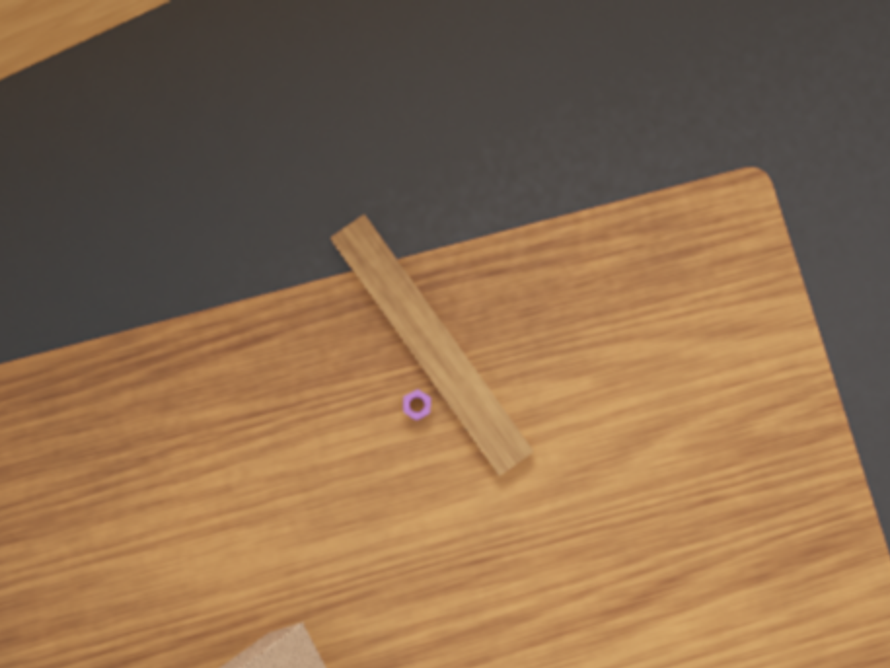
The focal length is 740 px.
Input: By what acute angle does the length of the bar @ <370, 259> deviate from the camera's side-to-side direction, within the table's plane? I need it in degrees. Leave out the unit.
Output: 54
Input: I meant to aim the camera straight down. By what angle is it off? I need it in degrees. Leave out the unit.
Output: 7
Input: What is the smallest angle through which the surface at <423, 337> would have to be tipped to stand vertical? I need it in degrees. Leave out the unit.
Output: 90
